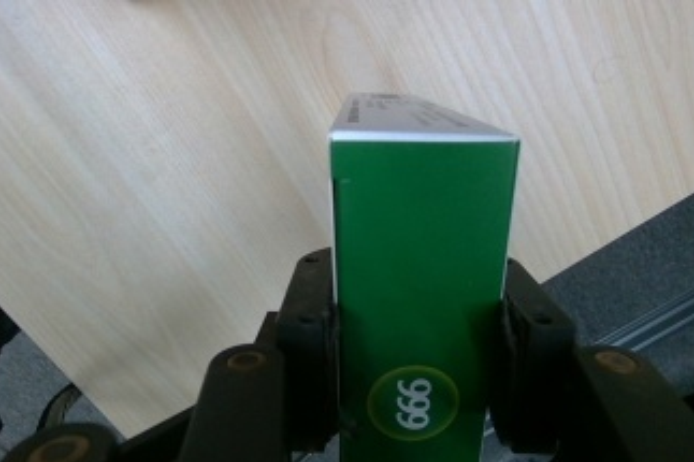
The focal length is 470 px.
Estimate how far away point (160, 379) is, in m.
0.304
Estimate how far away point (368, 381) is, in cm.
8.7
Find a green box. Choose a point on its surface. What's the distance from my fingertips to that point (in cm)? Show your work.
Where the fingertips would meet: at (401, 293), depth ~ 11.2 cm
Green box: at (424, 164), depth ~ 7.3 cm
Forward = object depth - fingertip depth = 7.3 - 11.2 = -3.9 cm
Right of the fingertips ~ 0.1 cm
Down from the fingertips ~ -2.3 cm
Distance = sqrt(forward**2 + right**2 + down**2) = sqrt((-3.9)**2 + 0.1**2 + (-2.3)**2) = 4.5 cm
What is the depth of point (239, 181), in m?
0.274
